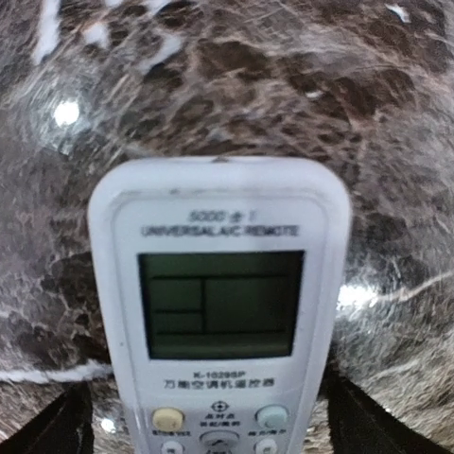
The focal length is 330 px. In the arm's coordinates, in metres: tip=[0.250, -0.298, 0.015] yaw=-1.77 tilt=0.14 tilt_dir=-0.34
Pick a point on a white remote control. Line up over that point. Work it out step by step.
White remote control: pixel (218, 253)
Spot straight below the gripper: (211, 400)
Offset right in the image ≈ 0.002 m
Offset up in the image ≈ 0.057 m
Image right, in the arm's axes = (cos(yaw), sin(yaw)) = (cos(-1.77), sin(-1.77)) = (-0.198, -0.980)
Image up, in the arm's axes = (-sin(yaw), cos(yaw)) = (0.980, -0.198)
Move = offset right * image right + offset up * image up = 0.002 * (-0.198, -0.980) + 0.057 * (0.980, -0.198) = (0.055, -0.013) m
Target = tip + move = (0.250, -0.298) + (0.055, -0.013) = (0.305, -0.311) m
Distance to move = sqrt(0.055^2 + (-0.013)^2) = 0.057 m
Lined up already (within 0.02 m)? 0.057 >= 0.02, so no
